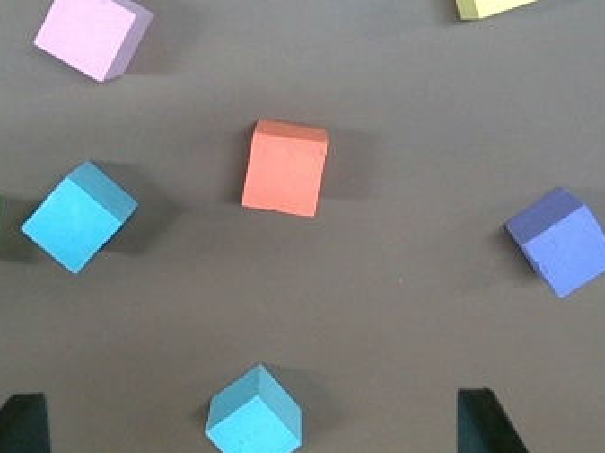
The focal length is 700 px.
To push the pink block near (94, 27) toward the gripper, which side of it should your hand go on, left or right, as seen from the camera?

Left.

Would the pink block near (94, 27) be on the left or right hand side of a person facing the camera head-on?

Right.

